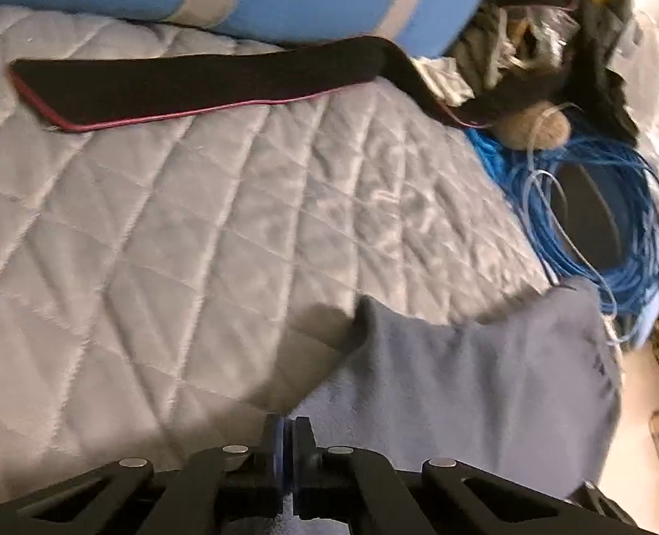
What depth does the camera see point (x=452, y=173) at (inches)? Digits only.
18
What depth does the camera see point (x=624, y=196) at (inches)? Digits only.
25
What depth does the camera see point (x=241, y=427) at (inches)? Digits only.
7
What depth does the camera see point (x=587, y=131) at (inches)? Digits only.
25
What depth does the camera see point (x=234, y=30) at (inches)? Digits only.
13
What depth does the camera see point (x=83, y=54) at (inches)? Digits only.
9
